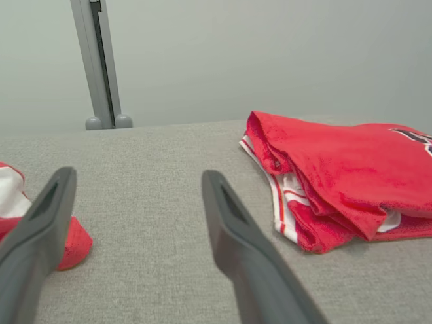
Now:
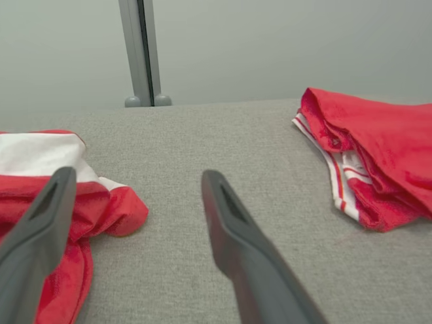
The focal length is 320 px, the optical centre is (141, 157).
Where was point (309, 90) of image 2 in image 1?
[253, 113]
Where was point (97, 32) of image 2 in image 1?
[55, 54]
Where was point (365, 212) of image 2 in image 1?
[303, 234]
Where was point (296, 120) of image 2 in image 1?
[242, 142]
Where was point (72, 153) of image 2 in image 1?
[4, 187]
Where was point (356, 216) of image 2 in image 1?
[295, 238]
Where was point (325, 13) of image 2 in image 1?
[274, 36]
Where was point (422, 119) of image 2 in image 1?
[357, 140]
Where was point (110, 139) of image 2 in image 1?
[61, 165]
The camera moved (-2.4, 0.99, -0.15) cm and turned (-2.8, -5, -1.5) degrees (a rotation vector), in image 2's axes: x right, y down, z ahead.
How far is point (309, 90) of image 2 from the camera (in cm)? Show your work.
Match in image 1: (253, 113)
Lens distortion: small
With the camera's turn undone = (253, 113) rotated by (2.8, 5, 1.5) degrees = (288, 99)
Shift in x = 288 − 309 = -21 px
Pixels from centre = 288 − 141 = 147 px
Depth = (focal length × move right − pixels from centre × move ahead) ÷ shift = (320 × (-2.4) − 147 × (-0.15)) ÷ (-21) = (-768 − (-22.05)) ÷ (-21) = -745.95 ÷ (-21) = 35.5 cm
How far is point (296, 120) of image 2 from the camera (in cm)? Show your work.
Match in image 1: (242, 142)
Lens distortion: small
With the camera's turn undone = (242, 142) rotated by (2.8, 5, 1.5) degrees = (275, 129)
Shift in x = 275 − 296 = -21 px
Pixels from centre = 275 − 141 = 134 px
Depth = (focal length × move right − pixels from centre × move ahead) ÷ shift = (320 × (-2.4) − 134 × (-0.15)) ÷ (-21) = (-768 − (-20.1)) ÷ (-21) = -747.9 ÷ (-21) = 35.6 cm
